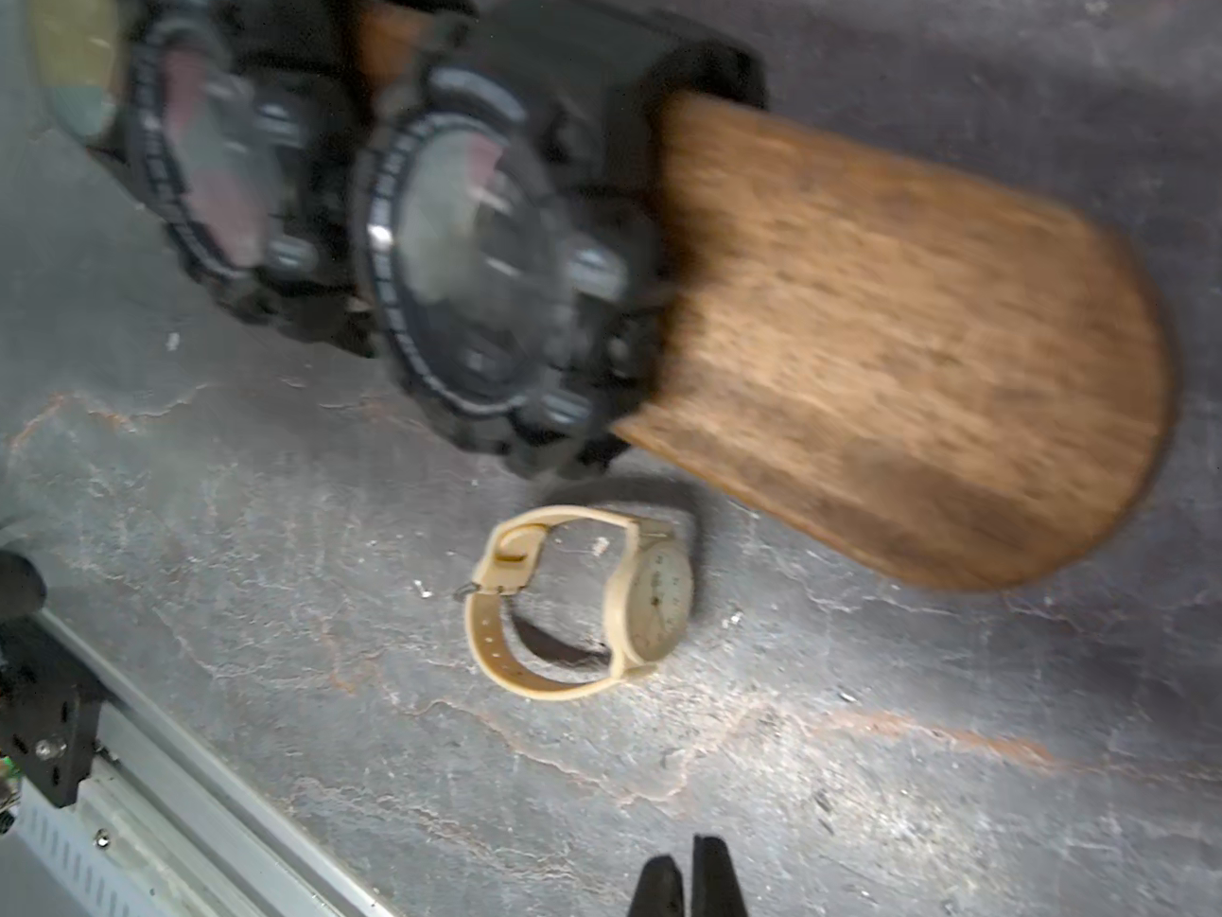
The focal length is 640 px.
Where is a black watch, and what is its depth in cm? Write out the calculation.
Pixel: (505, 229)
Endpoints: (364, 151), (668, 273)
Span in the image = √((668 - 364)² + (273 - 151)²) = 328 px
Physical span ≈ 4.9 cm
Depth = focal length · physical span / span in the image = 640 · 4.9 / 328 = 9.6 cm
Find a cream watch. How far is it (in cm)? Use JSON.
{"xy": [650, 584], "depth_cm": 16.9}
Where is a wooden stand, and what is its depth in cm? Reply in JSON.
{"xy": [921, 371], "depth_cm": 8.5}
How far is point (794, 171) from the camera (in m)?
0.087
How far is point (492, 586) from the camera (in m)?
0.200
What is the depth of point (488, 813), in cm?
22.6
